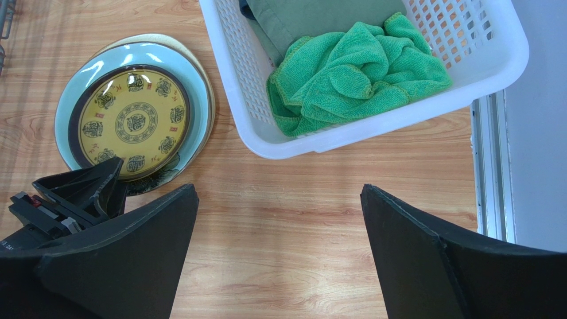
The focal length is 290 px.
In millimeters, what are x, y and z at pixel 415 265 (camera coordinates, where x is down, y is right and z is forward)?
(34, 43, 90)

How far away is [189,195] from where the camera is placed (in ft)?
0.452

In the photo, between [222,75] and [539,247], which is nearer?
[222,75]

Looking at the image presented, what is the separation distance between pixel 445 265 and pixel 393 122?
190 millimetres

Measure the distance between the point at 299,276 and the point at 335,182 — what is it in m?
0.121

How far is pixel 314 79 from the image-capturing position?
288mm

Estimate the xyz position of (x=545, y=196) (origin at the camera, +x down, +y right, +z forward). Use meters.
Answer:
(0.043, 0.306, 0.327)

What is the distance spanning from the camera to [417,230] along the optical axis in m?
0.088

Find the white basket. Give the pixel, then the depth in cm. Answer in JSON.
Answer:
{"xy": [373, 133], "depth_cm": 24.9}

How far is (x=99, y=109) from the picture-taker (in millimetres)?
362

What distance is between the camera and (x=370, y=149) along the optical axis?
0.350m

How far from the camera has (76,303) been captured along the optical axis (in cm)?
6.4

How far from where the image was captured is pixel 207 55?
1.276ft

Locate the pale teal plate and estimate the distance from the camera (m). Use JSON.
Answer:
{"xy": [64, 116], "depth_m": 0.355}

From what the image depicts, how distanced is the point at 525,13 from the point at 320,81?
0.296 metres

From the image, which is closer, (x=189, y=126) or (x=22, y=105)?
(x=189, y=126)

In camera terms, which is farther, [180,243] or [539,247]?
[539,247]

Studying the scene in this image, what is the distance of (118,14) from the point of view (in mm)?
412

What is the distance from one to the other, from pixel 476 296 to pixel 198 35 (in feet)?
1.371
